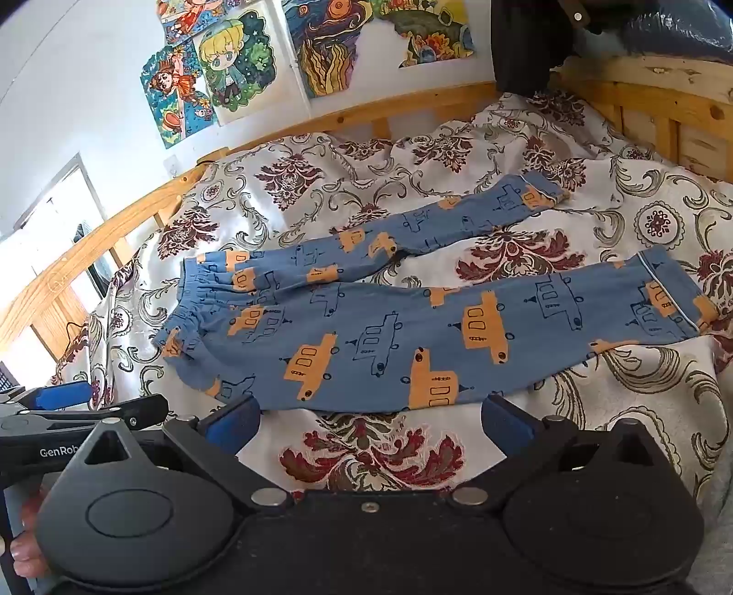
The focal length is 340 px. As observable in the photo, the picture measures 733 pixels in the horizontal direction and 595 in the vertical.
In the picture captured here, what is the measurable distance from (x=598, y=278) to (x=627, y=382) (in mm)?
143

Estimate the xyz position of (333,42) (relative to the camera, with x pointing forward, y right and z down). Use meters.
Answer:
(0.772, -0.115, -0.812)

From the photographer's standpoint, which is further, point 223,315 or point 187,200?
point 187,200

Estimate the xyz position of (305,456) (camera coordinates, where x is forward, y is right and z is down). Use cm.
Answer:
(24.4, -5.1, 10.9)

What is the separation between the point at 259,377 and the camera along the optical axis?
33.4 cm

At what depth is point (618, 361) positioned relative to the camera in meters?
0.203

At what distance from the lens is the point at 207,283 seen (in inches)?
19.50

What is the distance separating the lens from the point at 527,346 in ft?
0.932

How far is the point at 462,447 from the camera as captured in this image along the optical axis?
23.2 cm

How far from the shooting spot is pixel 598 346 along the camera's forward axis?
230mm

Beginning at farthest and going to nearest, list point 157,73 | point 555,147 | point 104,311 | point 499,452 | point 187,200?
point 157,73
point 187,200
point 555,147
point 104,311
point 499,452

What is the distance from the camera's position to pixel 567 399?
217mm

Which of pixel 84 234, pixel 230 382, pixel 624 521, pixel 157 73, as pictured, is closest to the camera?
pixel 624 521

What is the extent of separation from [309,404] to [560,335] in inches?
9.27

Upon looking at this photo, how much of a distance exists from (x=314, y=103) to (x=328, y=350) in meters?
0.881

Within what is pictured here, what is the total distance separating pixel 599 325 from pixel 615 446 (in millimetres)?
250

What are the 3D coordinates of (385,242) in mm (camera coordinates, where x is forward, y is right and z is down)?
(477, 19, -103)

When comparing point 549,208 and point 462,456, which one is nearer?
point 462,456

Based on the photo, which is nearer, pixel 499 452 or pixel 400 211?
pixel 499 452

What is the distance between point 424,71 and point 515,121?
41.6 centimetres

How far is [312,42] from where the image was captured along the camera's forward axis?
2.528 ft

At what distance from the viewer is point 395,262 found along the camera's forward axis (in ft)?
1.525

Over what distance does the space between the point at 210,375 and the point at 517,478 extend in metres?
0.359
